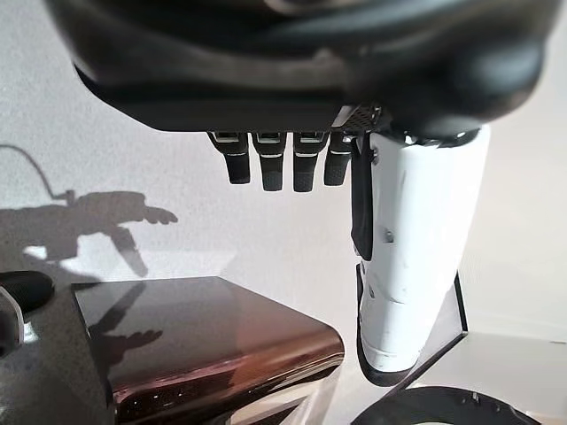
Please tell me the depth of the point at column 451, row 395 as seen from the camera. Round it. The camera is 20 in from the point at column 451, row 395.
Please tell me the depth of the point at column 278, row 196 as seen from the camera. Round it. The camera is 33 in from the point at column 278, row 196.
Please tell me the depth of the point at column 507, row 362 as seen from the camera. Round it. The camera is 50 in from the point at column 507, row 362.
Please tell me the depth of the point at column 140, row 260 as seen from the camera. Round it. The camera is 23 in from the point at column 140, row 260.
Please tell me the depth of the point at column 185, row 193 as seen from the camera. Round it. The camera is 26 in from the point at column 185, row 193.
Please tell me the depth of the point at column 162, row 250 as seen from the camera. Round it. The camera is 24 in from the point at column 162, row 250.
